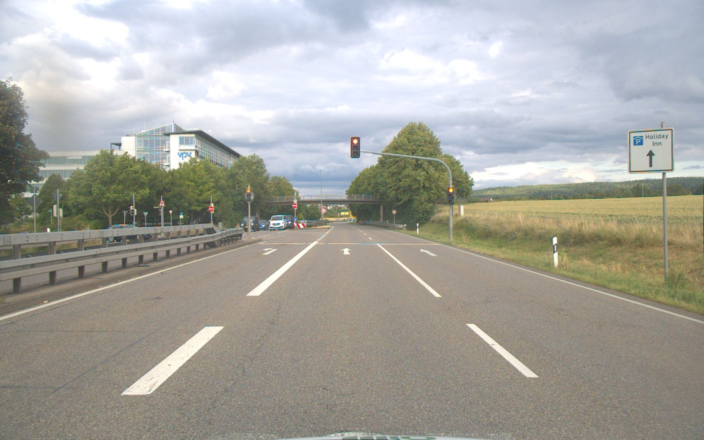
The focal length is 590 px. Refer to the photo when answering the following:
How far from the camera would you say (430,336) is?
25.0ft

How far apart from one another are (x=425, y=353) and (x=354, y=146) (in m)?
32.6

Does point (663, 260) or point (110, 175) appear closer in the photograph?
point (663, 260)

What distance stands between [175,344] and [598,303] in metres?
7.61

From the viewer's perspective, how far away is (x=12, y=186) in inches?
1267

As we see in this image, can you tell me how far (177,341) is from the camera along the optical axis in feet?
23.7

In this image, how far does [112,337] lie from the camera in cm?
754

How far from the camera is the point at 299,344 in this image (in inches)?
279

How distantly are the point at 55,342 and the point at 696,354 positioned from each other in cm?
760

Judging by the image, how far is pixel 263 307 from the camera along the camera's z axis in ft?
32.9

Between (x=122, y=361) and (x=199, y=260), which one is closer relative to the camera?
(x=122, y=361)

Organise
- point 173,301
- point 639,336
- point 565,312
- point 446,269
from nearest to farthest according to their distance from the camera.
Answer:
point 639,336 → point 565,312 → point 173,301 → point 446,269

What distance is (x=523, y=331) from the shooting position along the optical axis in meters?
8.03

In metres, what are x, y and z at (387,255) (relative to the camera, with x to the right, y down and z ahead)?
(1.18, 1.48, 23.63)

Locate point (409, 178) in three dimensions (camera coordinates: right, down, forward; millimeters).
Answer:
(6584, -4563, 75411)

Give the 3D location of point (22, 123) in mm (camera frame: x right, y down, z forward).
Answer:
(-17274, -4569, 30468)

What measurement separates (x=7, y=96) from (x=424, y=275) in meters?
24.9

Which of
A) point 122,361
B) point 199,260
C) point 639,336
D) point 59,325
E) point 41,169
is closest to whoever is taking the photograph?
point 122,361

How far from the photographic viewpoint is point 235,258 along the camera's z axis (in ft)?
70.9

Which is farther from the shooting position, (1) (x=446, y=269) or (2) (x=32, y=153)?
(2) (x=32, y=153)

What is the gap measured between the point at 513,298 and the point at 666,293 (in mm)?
3257

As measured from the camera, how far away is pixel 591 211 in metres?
45.4

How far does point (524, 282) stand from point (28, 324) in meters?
10.4
